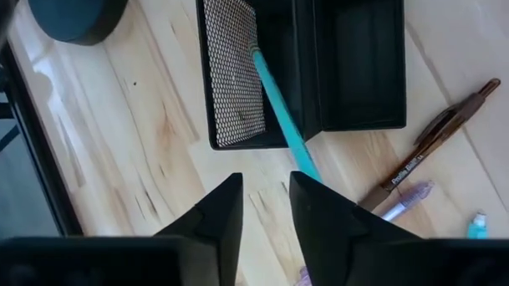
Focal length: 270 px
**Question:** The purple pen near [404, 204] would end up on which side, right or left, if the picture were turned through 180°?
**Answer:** left

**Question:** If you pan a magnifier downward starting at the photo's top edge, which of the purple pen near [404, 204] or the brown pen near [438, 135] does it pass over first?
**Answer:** the brown pen

